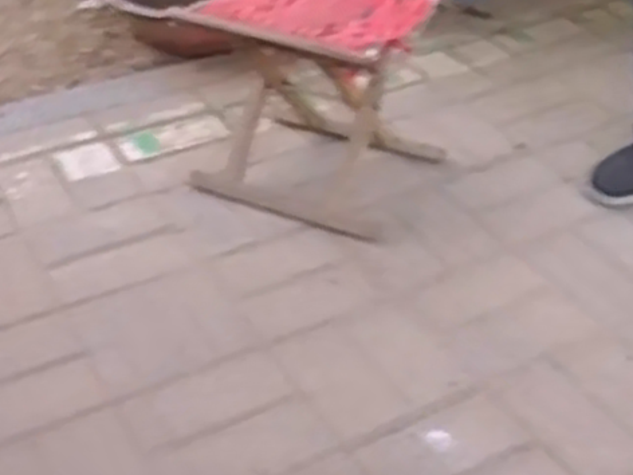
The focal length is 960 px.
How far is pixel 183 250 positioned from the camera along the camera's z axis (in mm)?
1338

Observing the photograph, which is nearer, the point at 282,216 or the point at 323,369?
the point at 323,369

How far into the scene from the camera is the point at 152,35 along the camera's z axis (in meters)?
1.868

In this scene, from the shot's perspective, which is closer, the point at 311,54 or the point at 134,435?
the point at 134,435

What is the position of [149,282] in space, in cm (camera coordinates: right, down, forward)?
(-22.1, 6.0, 128.6)

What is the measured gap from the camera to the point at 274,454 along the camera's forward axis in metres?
1.057

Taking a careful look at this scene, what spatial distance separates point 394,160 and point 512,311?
0.376 m

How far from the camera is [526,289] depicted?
126.0 centimetres

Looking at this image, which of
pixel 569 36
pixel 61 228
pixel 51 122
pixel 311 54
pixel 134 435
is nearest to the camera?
pixel 134 435

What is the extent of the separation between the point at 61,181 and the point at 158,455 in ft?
1.933

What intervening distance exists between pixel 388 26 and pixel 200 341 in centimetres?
49.3

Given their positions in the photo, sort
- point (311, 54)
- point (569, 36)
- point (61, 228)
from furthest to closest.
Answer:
point (569, 36)
point (61, 228)
point (311, 54)

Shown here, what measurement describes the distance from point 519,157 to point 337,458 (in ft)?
2.189

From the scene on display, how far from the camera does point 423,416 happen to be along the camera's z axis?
1.088m

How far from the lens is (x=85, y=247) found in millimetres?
1360

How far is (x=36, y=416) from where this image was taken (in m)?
1.104

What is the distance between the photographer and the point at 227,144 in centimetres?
155.8

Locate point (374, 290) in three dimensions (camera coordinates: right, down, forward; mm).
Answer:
(79, 71, 1274)

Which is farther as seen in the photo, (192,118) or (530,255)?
(192,118)

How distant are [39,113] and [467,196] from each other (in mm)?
754

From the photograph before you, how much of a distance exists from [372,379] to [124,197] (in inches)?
20.73

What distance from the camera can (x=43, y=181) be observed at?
1.502 meters

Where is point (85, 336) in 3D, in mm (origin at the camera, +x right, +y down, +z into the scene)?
(-289, 124, 1214)
